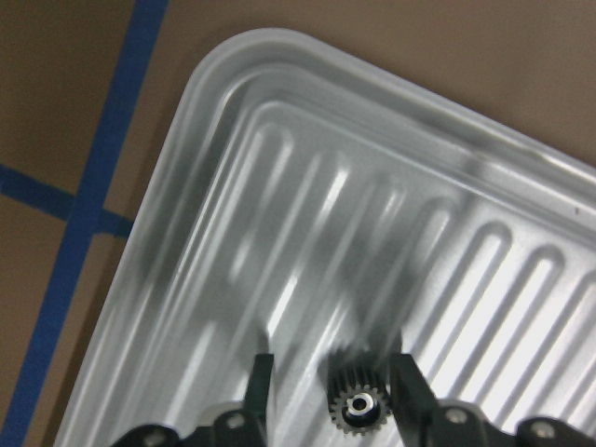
- Pixel (541, 370) — depth? I need it in m.
- 0.155 meters.
- distance from camera to the metal tray at pixel (278, 47)? I need it in m.
- 0.129 meters.
- How much distance lies between the metal tray at pixel (278, 47) and pixel (541, 370), point to point? I need it in m.
- 0.143 meters.
- What's the distance to pixel (237, 146) from the camera position? I need it in m.
- 0.143 meters.
- What distance separates pixel (49, 353) from the camera? I need it in m.
- 0.162 meters.
- What depth would a depth sensor at the camera report for pixel (463, 379)? I need it in m.
- 0.157 meters.
- What's the depth to pixel (400, 175)? I need it in m.
- 0.143 meters.
